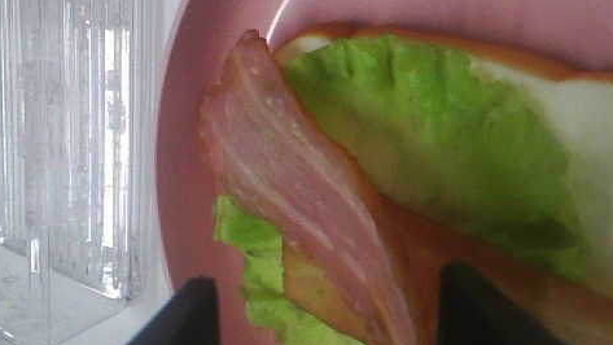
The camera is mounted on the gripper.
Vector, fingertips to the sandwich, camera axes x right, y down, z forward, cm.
(1.6, -3.0, 5.4)
